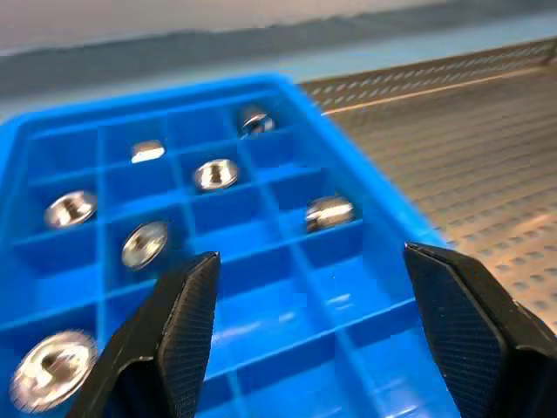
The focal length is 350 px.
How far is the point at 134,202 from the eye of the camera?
9.93 inches

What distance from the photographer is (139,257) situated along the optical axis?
19.2 centimetres

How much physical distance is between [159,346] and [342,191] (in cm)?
17.6

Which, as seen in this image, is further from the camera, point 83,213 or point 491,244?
point 491,244

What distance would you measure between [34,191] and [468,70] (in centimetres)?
51.0

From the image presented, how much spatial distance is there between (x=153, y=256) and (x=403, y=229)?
5.31 inches

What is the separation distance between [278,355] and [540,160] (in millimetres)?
339

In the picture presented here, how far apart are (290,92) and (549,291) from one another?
0.764ft

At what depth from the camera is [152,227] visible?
207 millimetres

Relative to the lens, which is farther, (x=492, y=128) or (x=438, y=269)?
(x=492, y=128)

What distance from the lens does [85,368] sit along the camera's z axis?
150 millimetres

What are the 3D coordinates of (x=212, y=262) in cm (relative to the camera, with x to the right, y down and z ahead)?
(-1.9, 1.5, 9.7)

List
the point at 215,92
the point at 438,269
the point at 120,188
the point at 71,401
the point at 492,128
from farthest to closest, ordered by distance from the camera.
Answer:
the point at 492,128 → the point at 215,92 → the point at 120,188 → the point at 71,401 → the point at 438,269

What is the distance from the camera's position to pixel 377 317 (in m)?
0.17

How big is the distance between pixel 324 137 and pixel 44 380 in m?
0.20

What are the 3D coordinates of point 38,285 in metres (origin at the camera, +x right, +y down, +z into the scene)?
(-0.142, 0.046, 0.201)

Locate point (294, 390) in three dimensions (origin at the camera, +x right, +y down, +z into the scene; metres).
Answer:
(0.008, 0.089, 0.166)

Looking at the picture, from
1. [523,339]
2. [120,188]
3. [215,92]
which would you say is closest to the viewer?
[523,339]

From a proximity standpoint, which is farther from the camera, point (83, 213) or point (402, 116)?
point (402, 116)

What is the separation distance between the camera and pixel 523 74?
493 millimetres

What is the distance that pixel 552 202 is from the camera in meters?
0.29

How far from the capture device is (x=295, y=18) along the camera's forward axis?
0.62 metres

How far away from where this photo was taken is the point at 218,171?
0.25 metres
